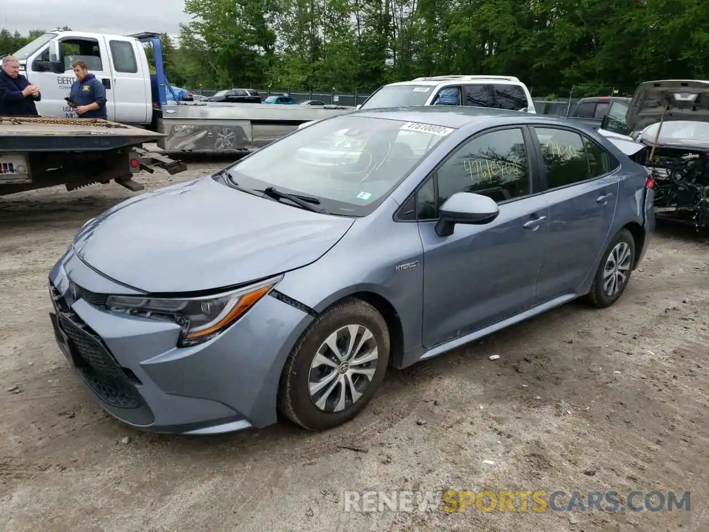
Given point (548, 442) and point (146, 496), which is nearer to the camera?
point (146, 496)

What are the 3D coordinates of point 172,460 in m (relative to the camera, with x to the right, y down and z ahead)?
(-0.87, 0.93, 2.68)

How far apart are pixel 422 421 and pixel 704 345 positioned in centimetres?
252

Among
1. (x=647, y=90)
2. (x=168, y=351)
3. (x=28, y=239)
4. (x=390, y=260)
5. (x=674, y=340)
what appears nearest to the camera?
(x=168, y=351)

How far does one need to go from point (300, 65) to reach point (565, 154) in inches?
1838

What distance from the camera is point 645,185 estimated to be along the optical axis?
4.78 m

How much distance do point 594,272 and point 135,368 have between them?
3491mm

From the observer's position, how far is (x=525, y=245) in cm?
361

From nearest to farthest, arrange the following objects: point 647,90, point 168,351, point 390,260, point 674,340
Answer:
point 168,351 → point 390,260 → point 674,340 → point 647,90

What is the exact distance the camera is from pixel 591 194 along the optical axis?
4145 millimetres

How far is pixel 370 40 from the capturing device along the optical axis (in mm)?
42406

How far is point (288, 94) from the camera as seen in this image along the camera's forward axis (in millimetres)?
34719

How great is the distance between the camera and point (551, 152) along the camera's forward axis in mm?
3959

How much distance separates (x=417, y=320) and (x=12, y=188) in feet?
18.1

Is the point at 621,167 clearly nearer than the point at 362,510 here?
No

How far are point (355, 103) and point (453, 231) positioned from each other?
92.5ft

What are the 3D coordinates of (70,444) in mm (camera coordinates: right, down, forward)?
(-1380, 868, 2734)

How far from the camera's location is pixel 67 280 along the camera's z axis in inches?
109

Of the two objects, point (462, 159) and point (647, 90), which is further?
point (647, 90)

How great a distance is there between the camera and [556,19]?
27516 millimetres

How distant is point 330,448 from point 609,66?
87.7 feet

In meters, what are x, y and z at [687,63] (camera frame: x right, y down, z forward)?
(12.91, -7.86, 21.84)

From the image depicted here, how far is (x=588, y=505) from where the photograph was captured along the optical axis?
2.55 m
